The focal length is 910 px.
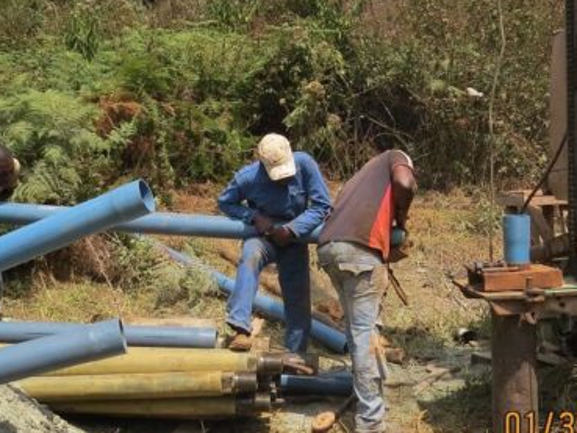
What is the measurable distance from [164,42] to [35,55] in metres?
1.61

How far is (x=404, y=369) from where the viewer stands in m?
6.58

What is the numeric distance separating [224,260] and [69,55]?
3591mm

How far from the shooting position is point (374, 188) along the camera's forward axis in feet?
17.5

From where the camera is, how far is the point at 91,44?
39.9ft

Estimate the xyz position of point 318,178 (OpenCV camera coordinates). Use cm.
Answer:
(20, -26, 620)

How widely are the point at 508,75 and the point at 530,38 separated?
0.57 meters

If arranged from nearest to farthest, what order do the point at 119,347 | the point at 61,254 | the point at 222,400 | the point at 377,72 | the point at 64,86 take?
the point at 119,347
the point at 222,400
the point at 61,254
the point at 64,86
the point at 377,72

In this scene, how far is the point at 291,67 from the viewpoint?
1224 centimetres

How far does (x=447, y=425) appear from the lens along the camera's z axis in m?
5.41

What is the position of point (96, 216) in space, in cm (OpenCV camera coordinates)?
(-76, 0, 361)

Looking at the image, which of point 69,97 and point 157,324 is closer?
point 157,324

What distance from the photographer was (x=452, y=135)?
1244 centimetres

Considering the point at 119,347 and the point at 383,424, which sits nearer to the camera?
the point at 119,347

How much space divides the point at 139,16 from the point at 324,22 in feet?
9.73

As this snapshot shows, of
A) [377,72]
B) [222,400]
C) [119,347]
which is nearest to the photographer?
[119,347]

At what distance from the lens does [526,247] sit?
16.5 feet

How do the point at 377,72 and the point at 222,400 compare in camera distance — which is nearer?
the point at 222,400

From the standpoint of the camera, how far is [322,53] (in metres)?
12.1

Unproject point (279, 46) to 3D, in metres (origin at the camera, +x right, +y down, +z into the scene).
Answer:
(-0.13, -2.29, 12.17)

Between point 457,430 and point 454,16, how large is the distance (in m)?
8.20

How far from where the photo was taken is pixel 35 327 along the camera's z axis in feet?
17.9

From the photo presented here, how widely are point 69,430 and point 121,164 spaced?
578 cm
